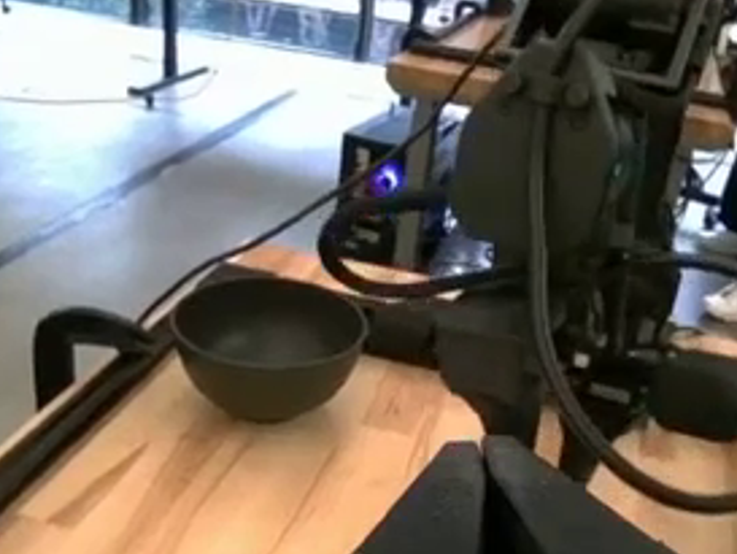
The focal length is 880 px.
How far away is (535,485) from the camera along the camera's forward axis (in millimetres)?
89

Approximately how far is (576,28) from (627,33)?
59 millimetres

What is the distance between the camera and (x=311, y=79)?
5.252 m

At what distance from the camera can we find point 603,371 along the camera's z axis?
39.6cm

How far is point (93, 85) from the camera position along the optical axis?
188.95 inches

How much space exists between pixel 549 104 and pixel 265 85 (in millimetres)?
5058

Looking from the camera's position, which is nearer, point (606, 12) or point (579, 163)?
point (579, 163)

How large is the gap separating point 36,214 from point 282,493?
2.842m

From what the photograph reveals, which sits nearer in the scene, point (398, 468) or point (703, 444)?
point (398, 468)

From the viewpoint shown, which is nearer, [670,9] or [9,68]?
[670,9]

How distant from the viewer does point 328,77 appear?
5277 millimetres

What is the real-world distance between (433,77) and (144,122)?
101.82 inches

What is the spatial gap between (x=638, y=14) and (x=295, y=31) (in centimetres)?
507.4

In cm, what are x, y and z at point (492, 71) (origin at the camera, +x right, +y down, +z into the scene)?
(29.8, -48.7, 210.5)

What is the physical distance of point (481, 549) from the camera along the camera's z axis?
0.245 ft

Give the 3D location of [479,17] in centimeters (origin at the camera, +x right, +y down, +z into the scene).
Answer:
(34.0, -78.9, 270.6)

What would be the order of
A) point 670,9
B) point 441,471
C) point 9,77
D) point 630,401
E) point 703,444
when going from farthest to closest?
point 9,77, point 703,444, point 630,401, point 670,9, point 441,471

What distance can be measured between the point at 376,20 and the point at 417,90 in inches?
124.71

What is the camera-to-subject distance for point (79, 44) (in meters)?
5.375

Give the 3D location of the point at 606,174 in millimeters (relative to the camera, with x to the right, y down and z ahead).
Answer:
(85, -36, 311)

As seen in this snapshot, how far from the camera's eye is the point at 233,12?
5.286m

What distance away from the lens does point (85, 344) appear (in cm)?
74.1

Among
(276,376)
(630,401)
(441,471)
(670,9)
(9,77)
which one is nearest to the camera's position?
(441,471)
